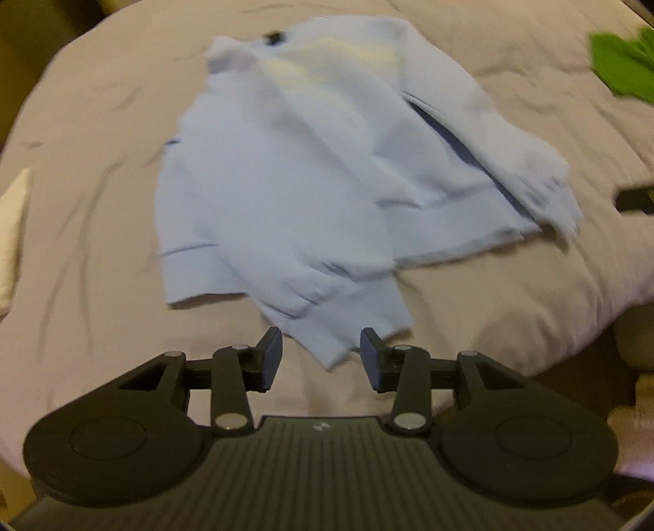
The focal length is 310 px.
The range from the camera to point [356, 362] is 0.279m.
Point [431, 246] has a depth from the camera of 0.292m.
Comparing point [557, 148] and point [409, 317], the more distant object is point [557, 148].
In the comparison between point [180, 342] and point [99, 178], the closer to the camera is point [180, 342].
